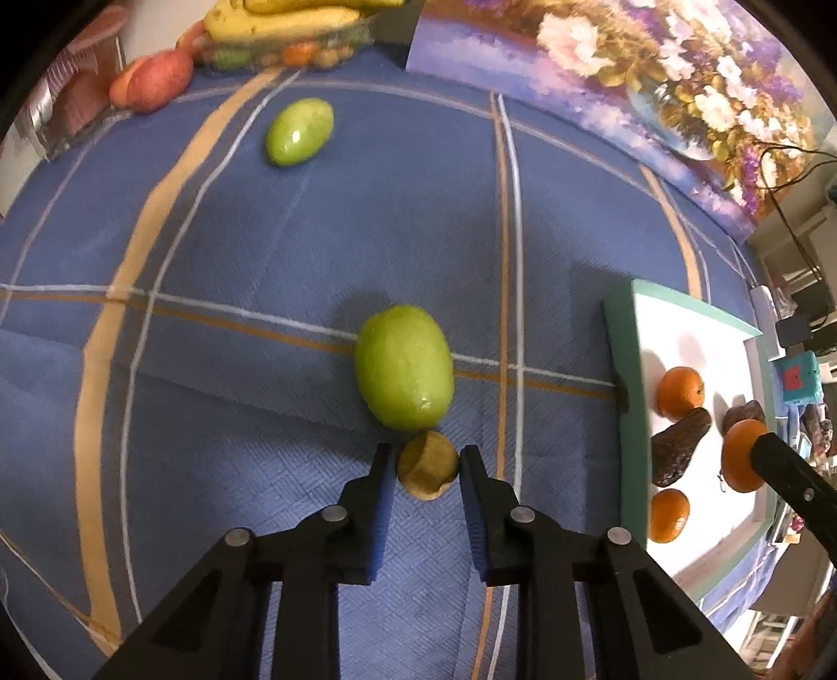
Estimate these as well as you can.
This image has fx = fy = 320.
How far apart are the large green fruit at (404, 373) and the small tan fruit at (427, 465) in real space, point to point? Use mm. Roughly is fine.
Answer:
Around 35 mm.
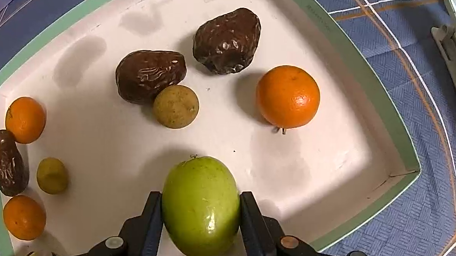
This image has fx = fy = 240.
How far apart are the large orange at (288, 97) and the round brownish fruit at (175, 107) in real space, point to point? Use mm. Roughly is fine.
Answer:
Around 59 mm.
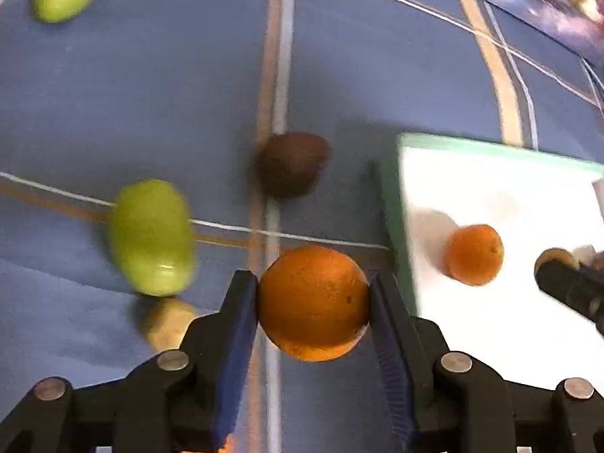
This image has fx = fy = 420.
How far apart are the green mango at (152, 236) and the dark avocado at (292, 162) in real space, point to point? Use mm. Roughly is fine.
Answer:
Around 78 mm.
